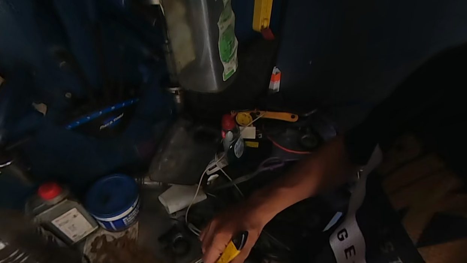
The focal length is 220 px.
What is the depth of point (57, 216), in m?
0.430
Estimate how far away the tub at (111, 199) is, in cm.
52.3
